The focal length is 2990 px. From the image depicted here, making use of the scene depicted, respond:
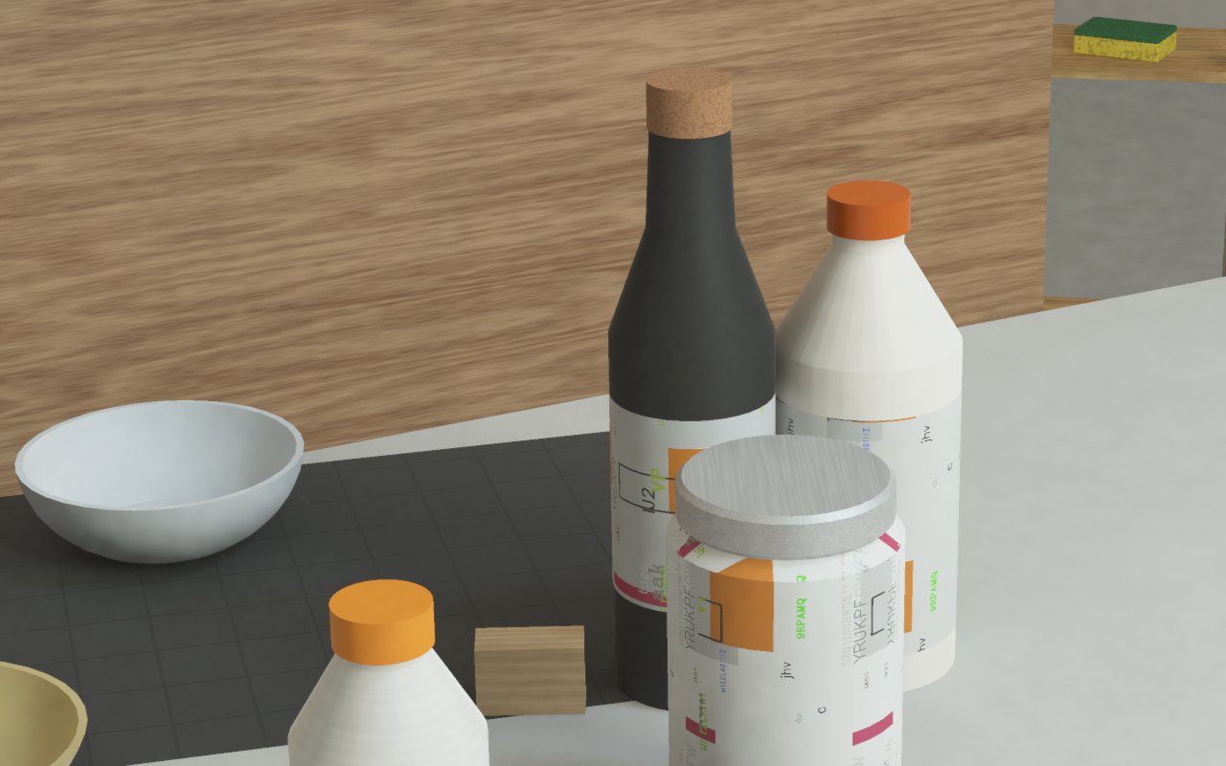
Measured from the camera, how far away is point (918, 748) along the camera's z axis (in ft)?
3.499

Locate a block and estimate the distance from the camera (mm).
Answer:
(530, 670), 1089 mm

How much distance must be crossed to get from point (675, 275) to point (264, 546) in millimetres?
277

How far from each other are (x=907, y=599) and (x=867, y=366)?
0.307 ft

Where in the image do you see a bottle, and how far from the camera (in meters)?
[678,354], 1.045 meters

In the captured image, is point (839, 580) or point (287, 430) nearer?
point (839, 580)

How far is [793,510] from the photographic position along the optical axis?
928mm

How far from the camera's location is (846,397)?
1.063 m

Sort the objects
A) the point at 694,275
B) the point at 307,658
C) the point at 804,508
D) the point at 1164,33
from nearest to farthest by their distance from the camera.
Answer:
the point at 804,508, the point at 694,275, the point at 307,658, the point at 1164,33

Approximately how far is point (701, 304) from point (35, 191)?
670 mm

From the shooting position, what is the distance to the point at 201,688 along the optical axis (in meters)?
1.120

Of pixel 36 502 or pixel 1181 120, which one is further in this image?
pixel 1181 120

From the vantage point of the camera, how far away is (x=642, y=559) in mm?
1079

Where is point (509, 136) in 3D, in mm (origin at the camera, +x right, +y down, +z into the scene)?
(-60, -142, 1727)

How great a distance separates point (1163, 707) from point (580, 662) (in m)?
0.213

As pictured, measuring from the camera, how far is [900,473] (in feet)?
3.523

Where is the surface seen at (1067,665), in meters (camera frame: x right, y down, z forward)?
(0.171, 0.106, 1.125)

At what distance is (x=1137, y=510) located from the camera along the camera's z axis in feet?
4.126

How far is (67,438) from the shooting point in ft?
4.161
